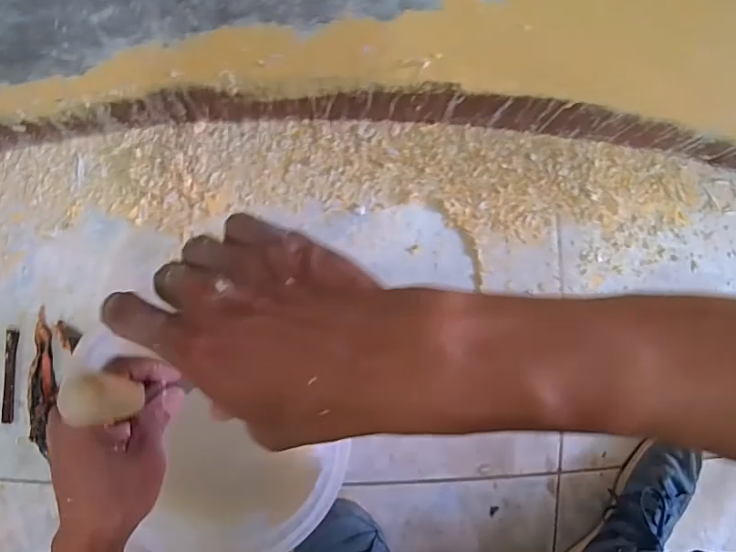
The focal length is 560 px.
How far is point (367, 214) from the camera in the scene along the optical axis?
1.905 feet

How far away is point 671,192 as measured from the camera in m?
0.63

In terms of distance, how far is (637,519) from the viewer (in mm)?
496

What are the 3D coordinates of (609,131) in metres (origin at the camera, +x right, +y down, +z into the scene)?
(0.271, -0.172, 0.583)

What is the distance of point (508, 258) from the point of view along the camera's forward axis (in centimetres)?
59.2

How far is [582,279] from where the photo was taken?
599 mm

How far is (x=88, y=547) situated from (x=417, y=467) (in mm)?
357

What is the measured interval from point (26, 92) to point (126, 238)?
19.0 centimetres

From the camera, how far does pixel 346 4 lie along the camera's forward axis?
1.223ft

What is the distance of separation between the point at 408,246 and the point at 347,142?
12.7cm

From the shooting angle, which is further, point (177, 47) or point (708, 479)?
point (708, 479)

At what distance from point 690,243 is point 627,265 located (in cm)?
10.8

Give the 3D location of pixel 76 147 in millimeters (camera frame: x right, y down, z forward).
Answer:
(-318, -155, 555)

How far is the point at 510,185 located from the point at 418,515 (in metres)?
0.37

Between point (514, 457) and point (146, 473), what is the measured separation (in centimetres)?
40.2

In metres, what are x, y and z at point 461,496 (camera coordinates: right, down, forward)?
(0.101, 0.228, 0.552)

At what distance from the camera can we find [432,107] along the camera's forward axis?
0.55 m

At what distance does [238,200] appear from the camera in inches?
22.39

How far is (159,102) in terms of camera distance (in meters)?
0.51
